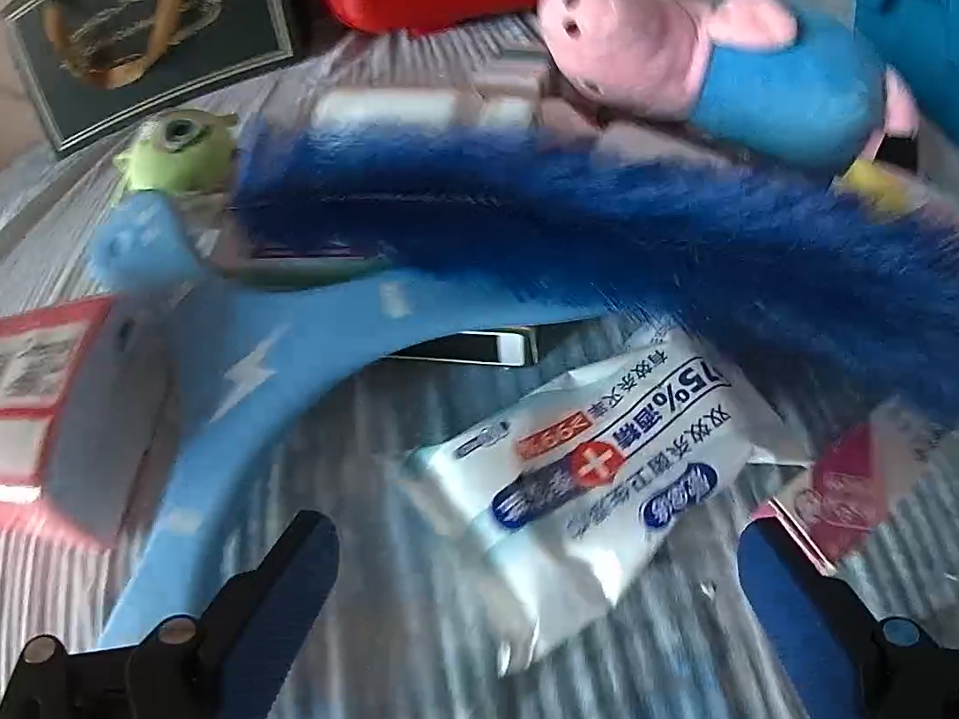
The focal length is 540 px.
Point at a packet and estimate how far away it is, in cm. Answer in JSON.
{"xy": [565, 491], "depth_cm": 15.0}
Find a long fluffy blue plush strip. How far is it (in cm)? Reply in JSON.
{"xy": [755, 260], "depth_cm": 16.4}
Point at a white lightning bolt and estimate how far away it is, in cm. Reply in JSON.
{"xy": [247, 375], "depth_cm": 16.8}
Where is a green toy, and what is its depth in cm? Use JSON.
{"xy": [182, 149], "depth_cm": 23.2}
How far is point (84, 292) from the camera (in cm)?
23.4
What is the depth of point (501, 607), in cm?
14.7
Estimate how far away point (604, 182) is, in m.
0.178
